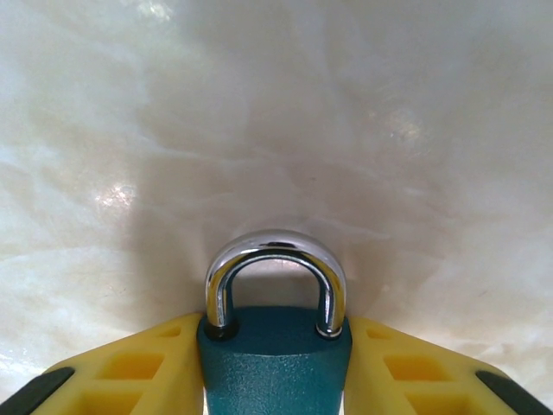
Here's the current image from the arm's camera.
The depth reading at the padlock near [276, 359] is eight centimetres.
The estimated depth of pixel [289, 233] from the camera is eight centimetres.
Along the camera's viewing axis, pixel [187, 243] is eight centimetres out.
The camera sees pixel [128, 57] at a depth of six centimetres.
